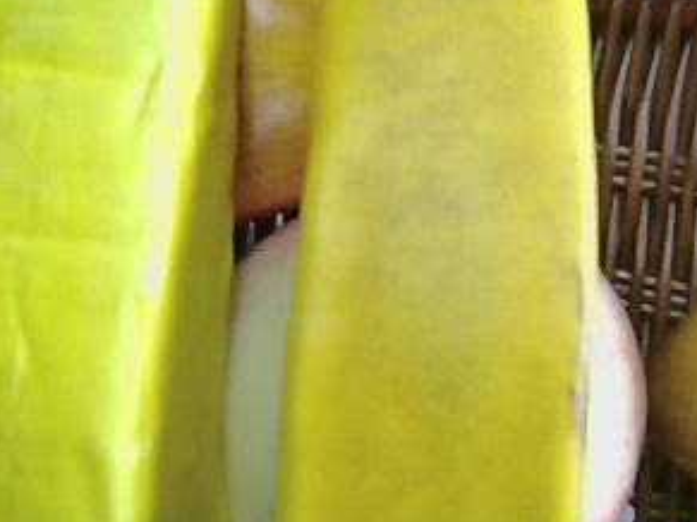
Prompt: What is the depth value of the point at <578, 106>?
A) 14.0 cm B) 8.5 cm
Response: A) 14.0 cm

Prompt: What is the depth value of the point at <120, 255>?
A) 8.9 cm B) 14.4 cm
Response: B) 14.4 cm

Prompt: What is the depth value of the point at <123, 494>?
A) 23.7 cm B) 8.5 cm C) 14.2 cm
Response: C) 14.2 cm

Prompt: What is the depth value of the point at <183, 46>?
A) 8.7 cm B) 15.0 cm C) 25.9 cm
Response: B) 15.0 cm

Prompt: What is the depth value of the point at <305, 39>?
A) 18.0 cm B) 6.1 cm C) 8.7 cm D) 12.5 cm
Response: A) 18.0 cm

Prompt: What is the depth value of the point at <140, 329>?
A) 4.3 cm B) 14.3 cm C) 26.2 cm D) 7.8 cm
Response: B) 14.3 cm

